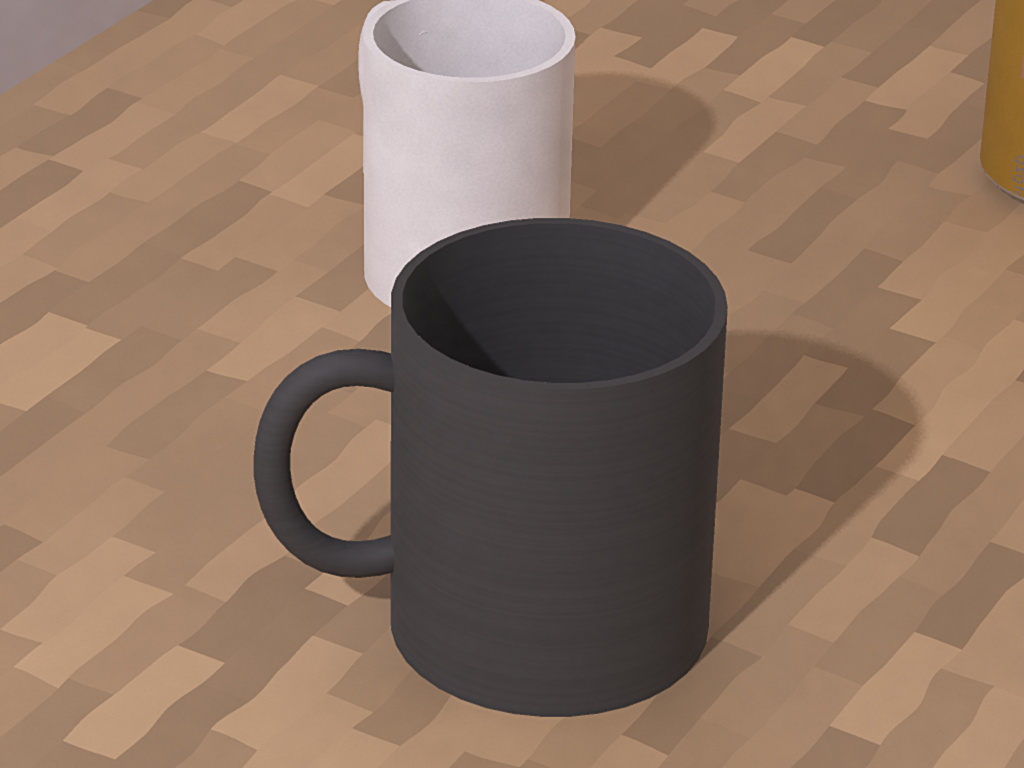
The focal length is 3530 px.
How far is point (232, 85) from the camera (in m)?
1.24
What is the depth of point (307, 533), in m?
0.94
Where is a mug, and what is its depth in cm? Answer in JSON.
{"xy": [535, 480], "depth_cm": 89.8}
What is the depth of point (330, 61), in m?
1.26
